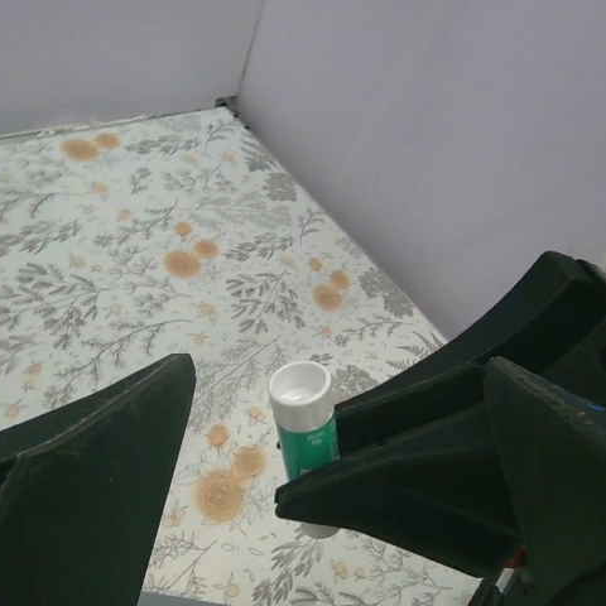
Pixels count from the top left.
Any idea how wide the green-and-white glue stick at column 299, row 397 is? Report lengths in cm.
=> ~2 cm
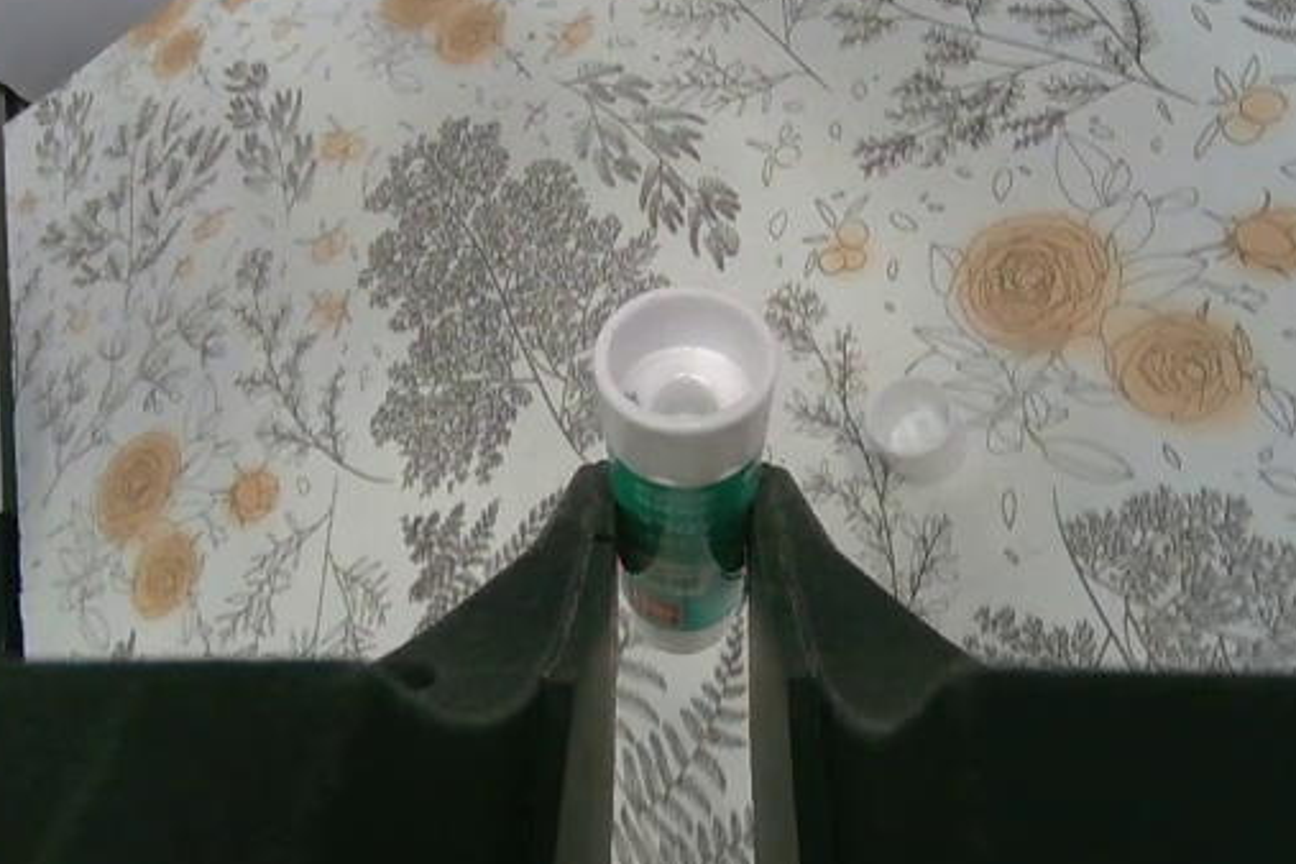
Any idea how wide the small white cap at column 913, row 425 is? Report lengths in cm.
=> ~2 cm
